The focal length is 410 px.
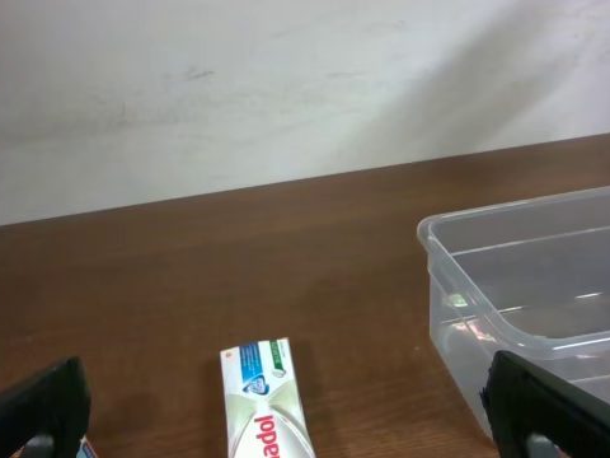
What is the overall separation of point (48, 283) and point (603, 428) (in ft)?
1.644

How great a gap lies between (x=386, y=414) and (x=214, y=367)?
0.443 ft

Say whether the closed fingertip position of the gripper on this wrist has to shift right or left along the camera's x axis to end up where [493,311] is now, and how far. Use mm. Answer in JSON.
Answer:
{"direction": "right", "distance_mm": 101}

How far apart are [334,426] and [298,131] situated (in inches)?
16.39

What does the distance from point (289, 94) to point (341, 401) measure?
0.411 meters

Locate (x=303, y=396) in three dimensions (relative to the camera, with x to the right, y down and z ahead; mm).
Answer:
(-2, 119, 293)

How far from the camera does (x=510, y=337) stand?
0.653 ft

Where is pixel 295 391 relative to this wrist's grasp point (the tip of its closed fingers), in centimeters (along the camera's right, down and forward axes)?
(-0.2, 7.1, 17.0)

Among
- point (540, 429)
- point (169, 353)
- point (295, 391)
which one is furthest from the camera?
point (169, 353)

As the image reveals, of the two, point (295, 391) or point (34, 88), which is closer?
point (295, 391)

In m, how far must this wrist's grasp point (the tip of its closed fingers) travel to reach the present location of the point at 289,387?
0.185

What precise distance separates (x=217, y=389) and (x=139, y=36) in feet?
1.402

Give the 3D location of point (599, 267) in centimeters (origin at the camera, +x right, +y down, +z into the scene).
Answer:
(23.5, 3.1, 33.5)

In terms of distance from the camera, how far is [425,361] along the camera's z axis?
1.018ft

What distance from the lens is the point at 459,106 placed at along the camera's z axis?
60.9 centimetres

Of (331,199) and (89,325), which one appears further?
(331,199)

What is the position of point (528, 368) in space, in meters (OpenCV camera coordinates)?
(0.045, 0.028, 0.083)

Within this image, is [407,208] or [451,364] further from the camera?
[407,208]

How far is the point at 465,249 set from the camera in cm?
30.6

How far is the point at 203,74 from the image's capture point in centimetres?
53.0

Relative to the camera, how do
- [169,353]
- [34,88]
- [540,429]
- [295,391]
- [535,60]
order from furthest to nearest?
[535,60] > [34,88] > [169,353] > [295,391] > [540,429]

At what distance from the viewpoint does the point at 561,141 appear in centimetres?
66.0

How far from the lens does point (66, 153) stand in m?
0.547

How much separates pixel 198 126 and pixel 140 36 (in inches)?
5.05

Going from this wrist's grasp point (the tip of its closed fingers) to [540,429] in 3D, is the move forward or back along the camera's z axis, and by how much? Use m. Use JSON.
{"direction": "back", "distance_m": 0.018}

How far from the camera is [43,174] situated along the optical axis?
556 millimetres

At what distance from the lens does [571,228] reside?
313 millimetres
